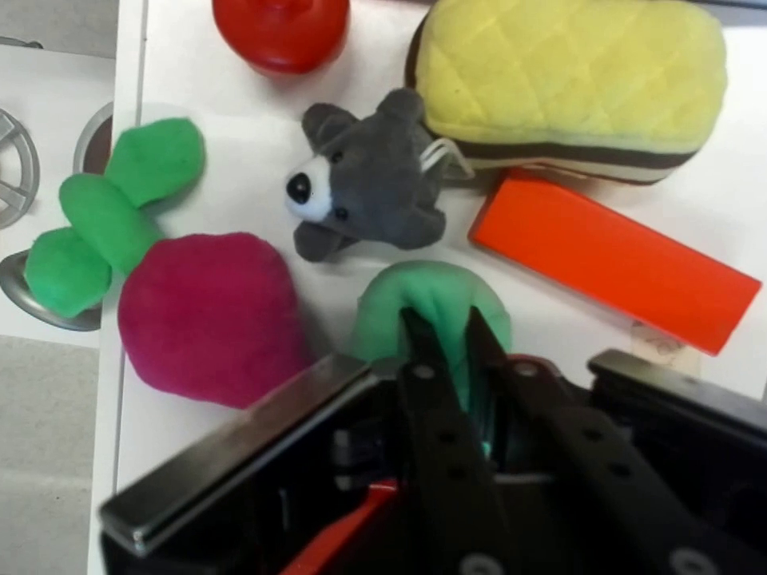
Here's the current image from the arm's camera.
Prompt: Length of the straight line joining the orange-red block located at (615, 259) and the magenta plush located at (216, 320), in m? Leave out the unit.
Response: 0.133

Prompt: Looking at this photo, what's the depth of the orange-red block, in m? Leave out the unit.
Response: 0.197

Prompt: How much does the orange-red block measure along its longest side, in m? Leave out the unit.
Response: 0.092

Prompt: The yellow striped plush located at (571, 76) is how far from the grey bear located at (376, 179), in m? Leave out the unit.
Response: 0.058

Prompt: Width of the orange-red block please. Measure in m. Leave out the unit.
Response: 0.029

